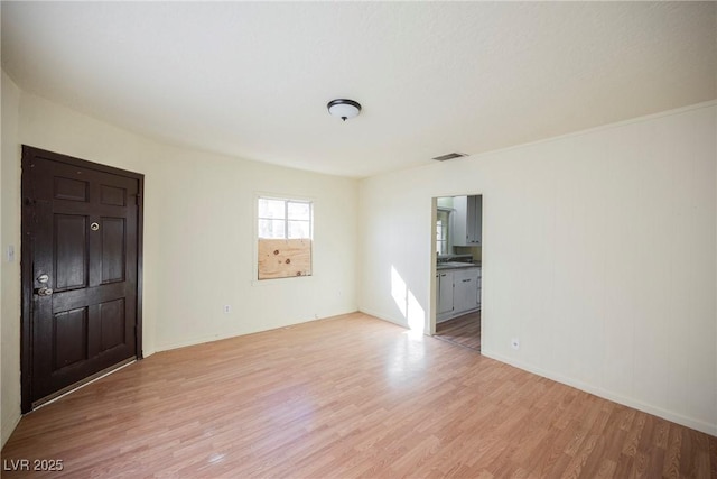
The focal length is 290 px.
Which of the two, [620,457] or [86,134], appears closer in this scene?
[620,457]

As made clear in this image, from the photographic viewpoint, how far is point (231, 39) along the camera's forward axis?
62.3 inches

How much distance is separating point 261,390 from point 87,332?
1.77 m

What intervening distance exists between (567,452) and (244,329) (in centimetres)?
386

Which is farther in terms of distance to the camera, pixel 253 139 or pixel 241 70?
pixel 253 139

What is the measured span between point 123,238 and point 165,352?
4.82 feet

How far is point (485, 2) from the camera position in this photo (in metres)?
1.32

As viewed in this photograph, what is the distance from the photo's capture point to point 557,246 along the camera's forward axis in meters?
3.02

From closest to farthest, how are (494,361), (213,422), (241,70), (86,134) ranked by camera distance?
(241,70)
(213,422)
(86,134)
(494,361)

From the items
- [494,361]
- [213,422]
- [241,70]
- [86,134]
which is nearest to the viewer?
[241,70]

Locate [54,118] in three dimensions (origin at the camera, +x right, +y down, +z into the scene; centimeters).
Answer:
(-256, -102, 245)

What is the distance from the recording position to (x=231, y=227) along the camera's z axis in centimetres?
415

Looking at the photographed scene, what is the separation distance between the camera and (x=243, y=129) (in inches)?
116

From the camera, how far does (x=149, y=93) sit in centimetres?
222

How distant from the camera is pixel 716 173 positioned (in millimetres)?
2178

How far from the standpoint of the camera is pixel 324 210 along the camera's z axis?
516cm

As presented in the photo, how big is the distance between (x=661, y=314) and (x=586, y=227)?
2.95 feet

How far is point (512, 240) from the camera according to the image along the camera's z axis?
134 inches

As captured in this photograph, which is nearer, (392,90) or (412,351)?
(392,90)

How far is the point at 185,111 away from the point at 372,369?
10.2 ft

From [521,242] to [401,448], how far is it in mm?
2472

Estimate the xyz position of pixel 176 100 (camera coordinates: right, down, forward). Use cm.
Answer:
(-145, -111, 232)

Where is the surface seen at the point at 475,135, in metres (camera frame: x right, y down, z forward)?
(1.22, -1.08, 3.02)
